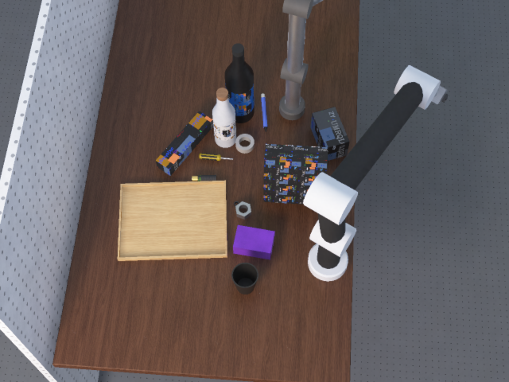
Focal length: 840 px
gripper opening for the block at column 254, row 242 (m) = 0.10
the tray real width (m) = 0.28
the tray at column 172, row 220 / the box at column 292, row 171 distance (m) = 0.36
